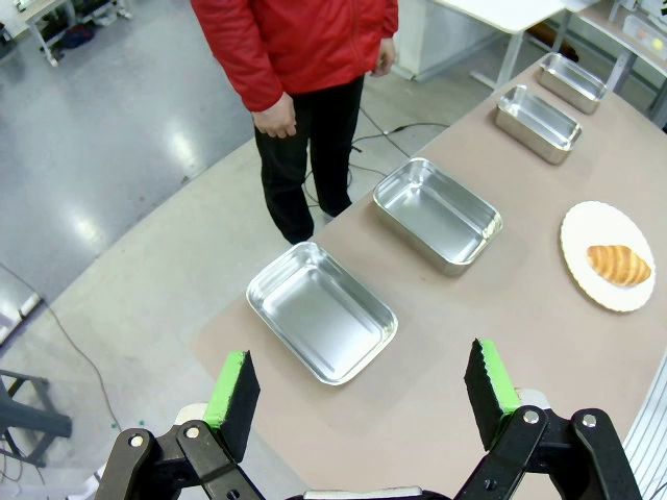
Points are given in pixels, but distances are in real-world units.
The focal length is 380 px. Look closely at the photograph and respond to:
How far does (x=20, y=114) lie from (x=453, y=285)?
144.34 inches

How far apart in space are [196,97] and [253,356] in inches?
84.35

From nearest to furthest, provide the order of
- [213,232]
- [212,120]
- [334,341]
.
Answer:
[334,341], [213,232], [212,120]

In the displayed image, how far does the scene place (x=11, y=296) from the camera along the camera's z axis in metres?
1.504

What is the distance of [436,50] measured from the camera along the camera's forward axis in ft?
6.579

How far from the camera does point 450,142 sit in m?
0.686

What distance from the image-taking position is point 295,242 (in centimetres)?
153.0

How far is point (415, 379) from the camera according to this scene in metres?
0.482

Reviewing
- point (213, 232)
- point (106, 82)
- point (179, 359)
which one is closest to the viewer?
point (179, 359)

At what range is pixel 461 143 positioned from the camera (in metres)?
0.684

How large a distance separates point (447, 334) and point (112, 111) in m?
2.597

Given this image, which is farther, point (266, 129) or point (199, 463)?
point (266, 129)

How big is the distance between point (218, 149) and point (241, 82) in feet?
4.459

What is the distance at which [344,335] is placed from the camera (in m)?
0.516

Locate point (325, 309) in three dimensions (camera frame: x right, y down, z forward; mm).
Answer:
(-11, 77, 534)

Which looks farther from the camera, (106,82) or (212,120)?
(106,82)

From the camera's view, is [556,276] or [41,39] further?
[41,39]

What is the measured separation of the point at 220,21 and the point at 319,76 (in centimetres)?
28.9

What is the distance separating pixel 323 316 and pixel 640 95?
11.428ft

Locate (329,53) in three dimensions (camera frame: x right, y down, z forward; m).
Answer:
(-0.008, -0.431, 0.729)

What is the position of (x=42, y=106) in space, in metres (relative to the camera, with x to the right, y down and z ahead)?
(-2.452, -1.254, 2.325)

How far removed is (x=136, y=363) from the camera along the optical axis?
137.4 cm

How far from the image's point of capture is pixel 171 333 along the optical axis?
143.7 cm
